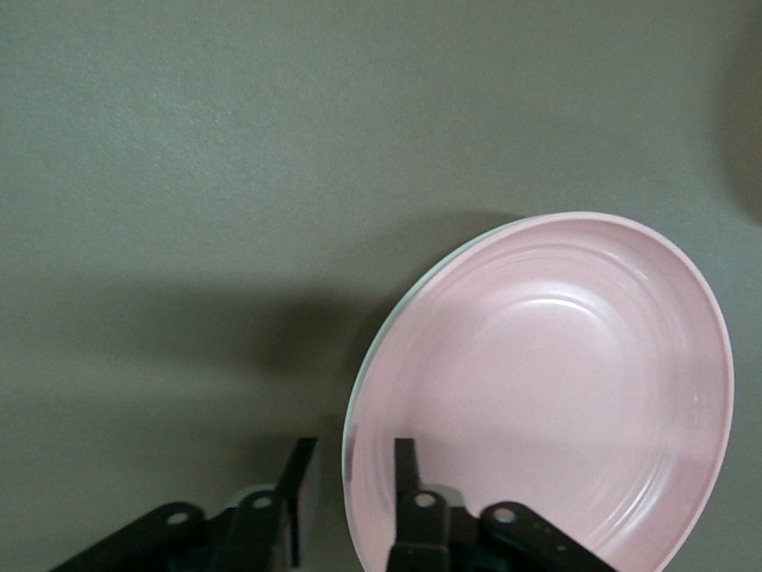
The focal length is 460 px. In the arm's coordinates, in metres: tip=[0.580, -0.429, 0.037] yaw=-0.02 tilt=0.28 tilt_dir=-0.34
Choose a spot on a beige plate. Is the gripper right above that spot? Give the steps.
Beige plate: pixel (379, 346)
Spot straight below the gripper: (344, 438)
Error right in the picture ≈ 0.015 m
Error up in the picture ≈ 0.036 m
Picture right, in the arm's axes = (cos(yaw), sin(yaw)) = (cos(-0.02), sin(-0.02)) = (1.000, -0.020)
Picture up, in the arm's axes = (-sin(yaw), cos(yaw)) = (0.020, 1.000)
Move = error right × picture right + error up × picture up = 0.015 × (1.000, -0.020) + 0.036 × (0.020, 1.000) = (0.016, 0.036) m
Goal = tip + move = (0.580, -0.429) + (0.016, 0.036) = (0.596, -0.393) m
Distance to move = √(0.016² + 0.036²) = 0.039 m
Lined up (within 0.02 m)? 0.039 ≥ 0.02, so no
